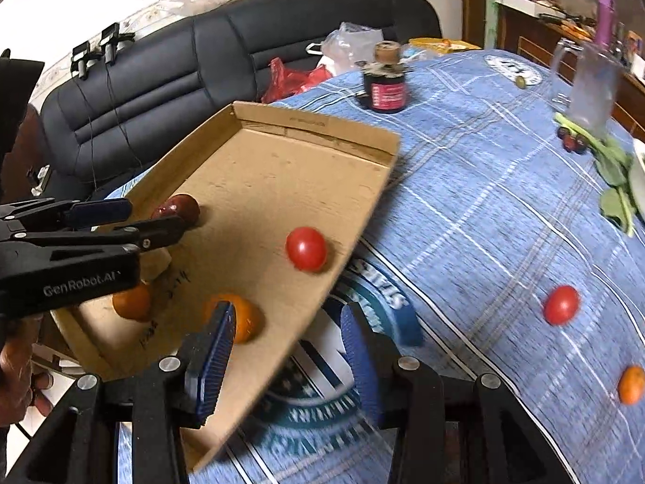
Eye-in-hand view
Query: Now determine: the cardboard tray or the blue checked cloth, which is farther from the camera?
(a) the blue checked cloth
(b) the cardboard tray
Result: b
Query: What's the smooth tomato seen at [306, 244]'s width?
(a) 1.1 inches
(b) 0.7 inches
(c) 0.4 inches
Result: a
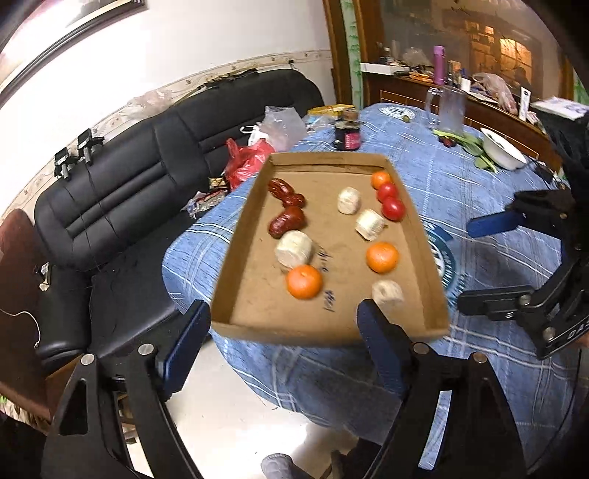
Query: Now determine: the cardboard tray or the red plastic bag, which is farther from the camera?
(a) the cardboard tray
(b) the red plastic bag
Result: b
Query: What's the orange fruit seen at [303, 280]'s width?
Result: 1.3 inches.
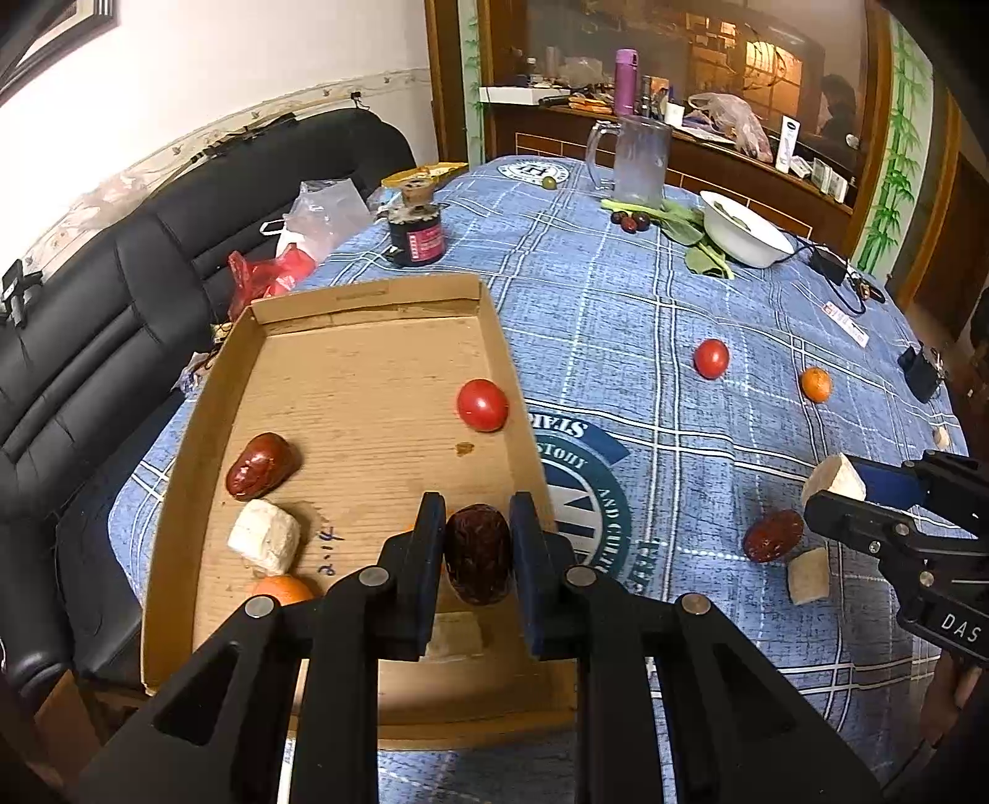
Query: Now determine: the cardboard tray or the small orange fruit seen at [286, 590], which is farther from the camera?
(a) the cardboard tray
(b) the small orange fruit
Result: a
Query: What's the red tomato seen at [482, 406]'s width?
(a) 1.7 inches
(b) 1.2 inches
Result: b
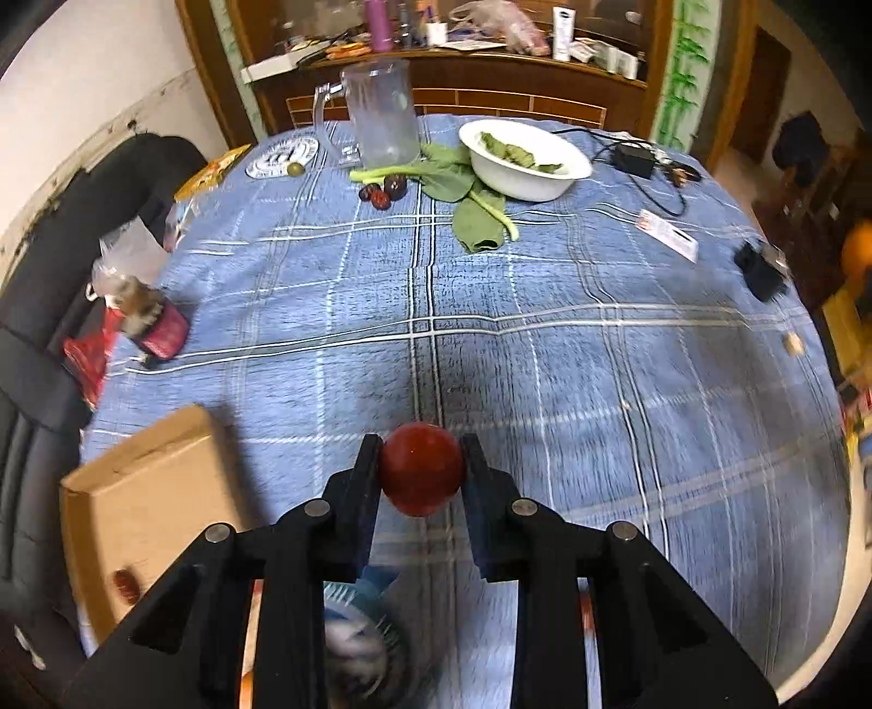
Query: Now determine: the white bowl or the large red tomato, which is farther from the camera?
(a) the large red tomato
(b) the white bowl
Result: b
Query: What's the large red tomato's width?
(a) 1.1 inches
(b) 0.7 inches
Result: a
